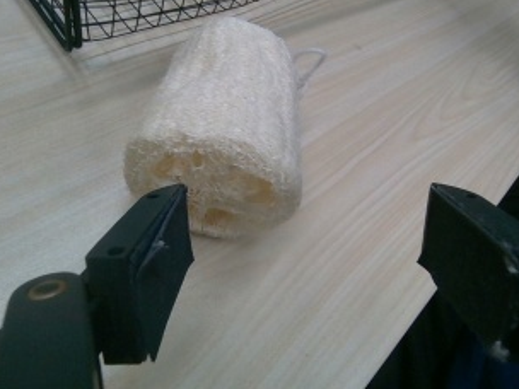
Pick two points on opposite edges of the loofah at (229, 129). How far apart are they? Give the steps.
Actual span ≈ 5.9 cm
Opposite edges: (156, 92), (299, 166)
Span in the image = √((299 − 156)² + (166 − 92)²) = 161 px
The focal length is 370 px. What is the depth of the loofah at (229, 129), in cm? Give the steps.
Distance = focal length × actual span / span in the image = 370 × 5.9 / 161 = 13.6 cm
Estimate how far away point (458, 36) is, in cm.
34.7
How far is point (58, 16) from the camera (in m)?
0.188
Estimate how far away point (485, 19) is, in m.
0.387
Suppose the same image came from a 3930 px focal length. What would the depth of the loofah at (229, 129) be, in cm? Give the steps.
Distance = focal length × actual span / span in the image = 3930 × 5.9 / 161 = 144.0 cm
